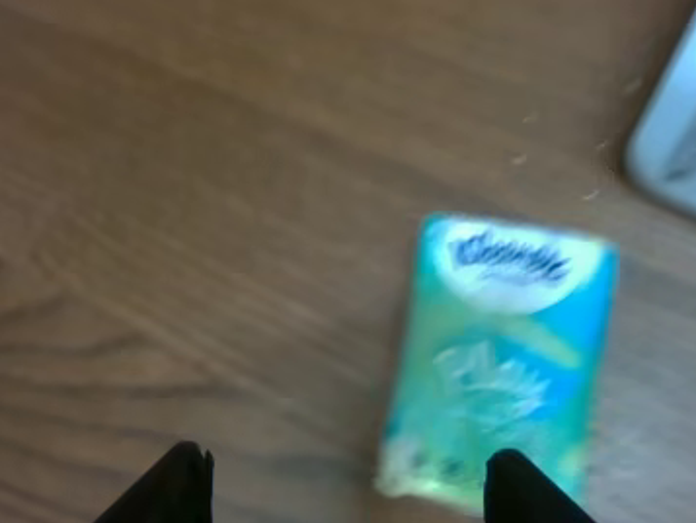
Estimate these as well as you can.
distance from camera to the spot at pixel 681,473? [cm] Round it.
17 centimeters

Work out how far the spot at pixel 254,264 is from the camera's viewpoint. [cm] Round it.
21 centimeters

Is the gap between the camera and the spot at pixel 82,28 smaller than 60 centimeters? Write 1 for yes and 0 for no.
1

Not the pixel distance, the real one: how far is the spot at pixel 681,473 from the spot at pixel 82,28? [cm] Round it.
27 centimeters

